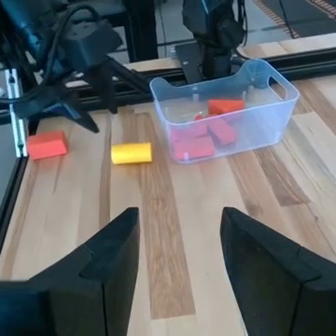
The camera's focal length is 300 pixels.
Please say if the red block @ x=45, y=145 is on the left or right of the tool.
left
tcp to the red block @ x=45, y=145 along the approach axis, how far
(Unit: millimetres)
380 millimetres
